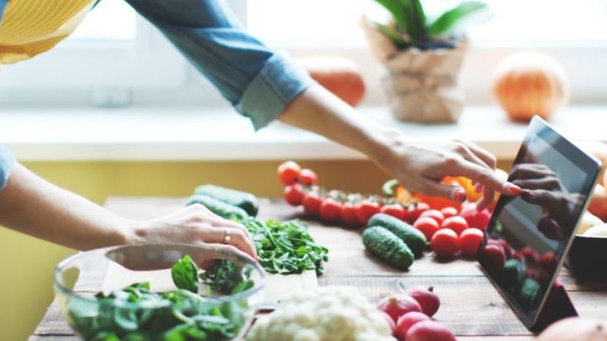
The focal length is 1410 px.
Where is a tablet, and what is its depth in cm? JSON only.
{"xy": [537, 218], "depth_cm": 176.3}
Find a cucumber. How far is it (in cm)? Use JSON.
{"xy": [230, 197], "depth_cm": 212.3}
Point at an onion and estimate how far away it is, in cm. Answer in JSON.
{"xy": [529, 85], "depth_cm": 247.7}
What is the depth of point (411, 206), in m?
2.136
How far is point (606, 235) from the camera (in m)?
1.852
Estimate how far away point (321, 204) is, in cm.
216.7
